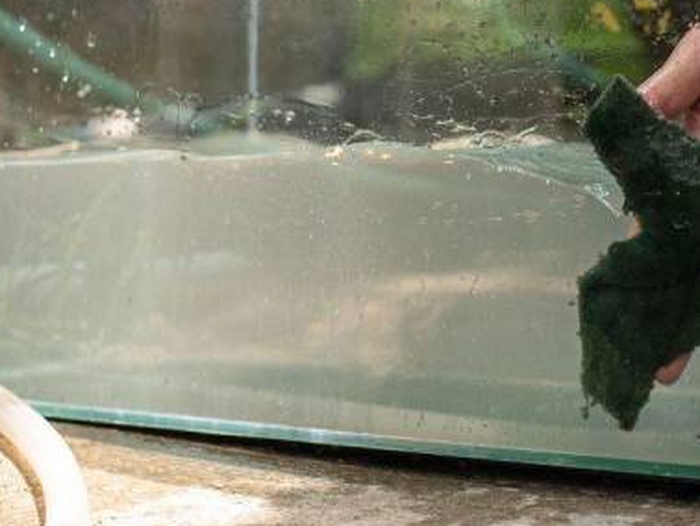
As the crow flies, the point at 421,160 to the green cleaning sponge located at 662,256 is 0.14 m.
The range from the camera to the green cleaning sponge located at 662,256 is 1.32 m.
Measured from the camera, the point at 421,160 is 1.38 m away.
Relative to the camera, the point at 291,182 sits at a depth of 1.42 m.
The camera sees the point at 237,386 at a depth of 1.46 m.
The camera is separated from the point at 443,200 by 1.37 m.
The point at 291,182 lies at a distance from the point at 237,386 of about 0.12 m.
